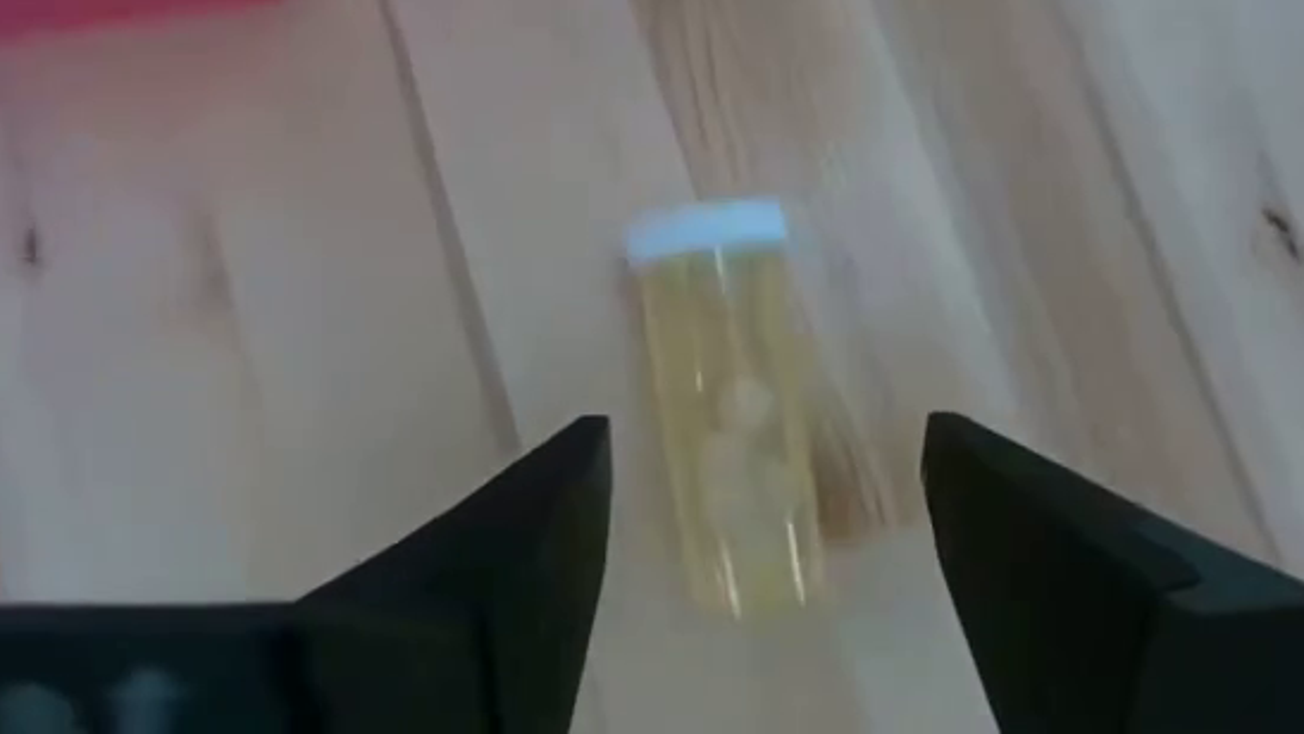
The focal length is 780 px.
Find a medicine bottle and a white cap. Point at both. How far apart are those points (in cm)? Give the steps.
Medicine bottle: at (733, 437), depth ≈ 13.9 cm
White cap: at (706, 234), depth ≈ 14.1 cm
Offset across the image ≈ 3.7 cm
Depth offset = 14.1 − 13.9 = 0.2 cm
Total distance = √(offset across the image² + depth offset²) = √(3.7² + 0.2²) = 3.7 cm
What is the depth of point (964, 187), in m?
0.145
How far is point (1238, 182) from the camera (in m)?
0.146
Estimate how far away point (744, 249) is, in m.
0.141
